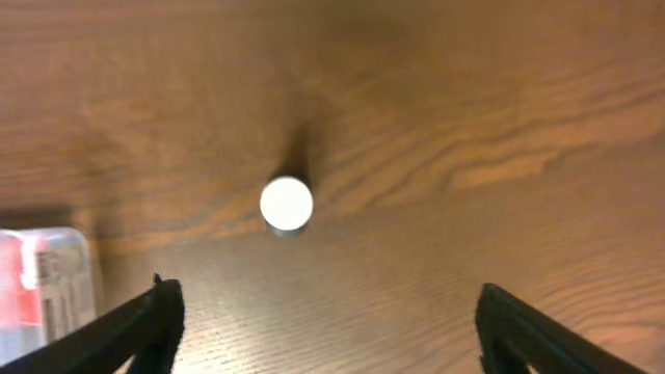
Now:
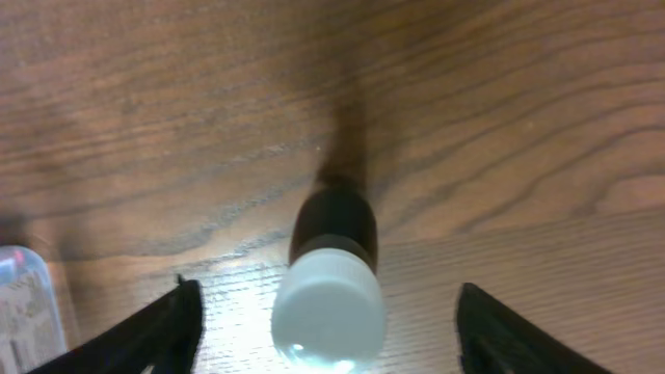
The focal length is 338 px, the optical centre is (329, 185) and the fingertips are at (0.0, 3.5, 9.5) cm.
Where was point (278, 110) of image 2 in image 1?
[253, 134]
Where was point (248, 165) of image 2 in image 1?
[233, 169]
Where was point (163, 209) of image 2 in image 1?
[174, 199]
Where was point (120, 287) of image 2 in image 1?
[139, 256]
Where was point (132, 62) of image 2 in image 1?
[159, 105]
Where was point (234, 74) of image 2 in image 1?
[226, 112]
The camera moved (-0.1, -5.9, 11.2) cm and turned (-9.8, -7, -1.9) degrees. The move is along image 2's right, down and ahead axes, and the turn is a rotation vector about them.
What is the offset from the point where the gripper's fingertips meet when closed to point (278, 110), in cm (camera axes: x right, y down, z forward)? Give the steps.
Match in image 1: (253, 134)
Lens distortion: small
Corrected for the turn = (253, 134) rotated by (9.8, 7, 1.9) degrees = (296, 72)
Shift in y = 72 − 110 = -38 px
Pixels from centre = 72 − 185 = -113 px
Depth = (focal length × move down − pixels from centre × move ahead) / shift = (338 × (-5.9) − (-113) × 11.2) / (-38) = (-1994.2 − (-1265.6)) / (-38) = -728.6 / (-38) = 19.2 cm
Right of the camera = (x − centre x) × depth / focal length = (278 − 329) × 19.2 / 338 = -2.9 cm
Down from the camera = (y − centre y) × depth / focal length = (110 − 185) × 19.2 / 338 = -4.3 cm
From the fingertips = (right, down, depth) − fingertips = (-2.9, -4.3, 19.2) − (0.0, 3.5, 9.5) = (-2.9, -7.8, 9.7) cm
If I closed now, would that point be between the fingertips? no
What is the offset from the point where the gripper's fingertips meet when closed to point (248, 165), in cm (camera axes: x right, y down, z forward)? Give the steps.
Match in image 1: (233, 169)
Lens distortion: small
Corrected for the turn = (233, 169) rotated by (9.8, 7, 1.9) degrees = (276, 109)
Shift in y = 109 − 165 = -56 px
Pixels from centre = 109 − 185 = -76 px
Depth = (focal length × move down − pixels from centre × move ahead) / shift = (338 × (-5.9) − (-76) × 11.2) / (-56) = (-1994.2 − (-851.2)) / (-56) = -1143 / (-56) = 20.4 cm
Right of the camera = (x − centre x) × depth / focal length = (248 − 329) × 20.4 / 338 = -4.9 cm
Down from the camera = (y − centre y) × depth / focal length = (165 − 185) × 20.4 / 338 = -1.2 cm
From the fingertips = (right, down, depth) − fingertips = (-4.9, -1.2, 20.4) − (0.0, 3.5, 9.5) = (-4.9, -4.7, 10.9) cm
If I closed now, would that point be between the fingertips? no
